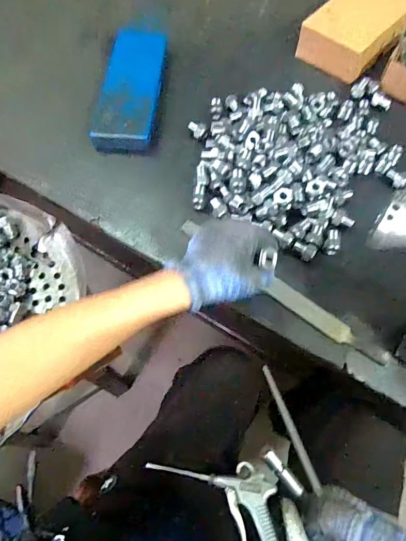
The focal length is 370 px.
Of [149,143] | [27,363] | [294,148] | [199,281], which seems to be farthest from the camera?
[149,143]

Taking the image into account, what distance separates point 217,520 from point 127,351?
0.586m

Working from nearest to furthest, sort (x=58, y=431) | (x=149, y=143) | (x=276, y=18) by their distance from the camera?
(x=149, y=143)
(x=276, y=18)
(x=58, y=431)

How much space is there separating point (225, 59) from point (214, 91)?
3.38 inches

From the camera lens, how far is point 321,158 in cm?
52.1

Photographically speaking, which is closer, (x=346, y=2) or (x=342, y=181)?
(x=342, y=181)

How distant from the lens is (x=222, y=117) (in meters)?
0.591

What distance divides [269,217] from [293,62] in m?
0.352

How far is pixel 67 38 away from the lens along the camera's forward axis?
2.264ft

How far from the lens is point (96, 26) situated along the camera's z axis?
692mm

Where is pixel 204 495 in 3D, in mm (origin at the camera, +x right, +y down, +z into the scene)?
(2, 294, 490)

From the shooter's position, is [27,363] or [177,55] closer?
[27,363]

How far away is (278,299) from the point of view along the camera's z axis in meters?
0.464

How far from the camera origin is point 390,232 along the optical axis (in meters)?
0.316

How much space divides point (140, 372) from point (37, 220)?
587 mm

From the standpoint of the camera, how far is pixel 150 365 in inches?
40.58

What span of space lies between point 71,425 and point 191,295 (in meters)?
0.714

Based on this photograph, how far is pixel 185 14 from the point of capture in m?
0.730

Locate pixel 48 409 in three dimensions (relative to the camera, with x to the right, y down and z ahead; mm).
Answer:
(-355, 318, 861)

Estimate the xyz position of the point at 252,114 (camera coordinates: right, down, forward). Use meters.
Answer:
(0.076, -0.237, 0.568)

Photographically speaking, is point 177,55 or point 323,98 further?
point 177,55

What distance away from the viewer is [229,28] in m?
0.715

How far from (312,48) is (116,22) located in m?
0.364
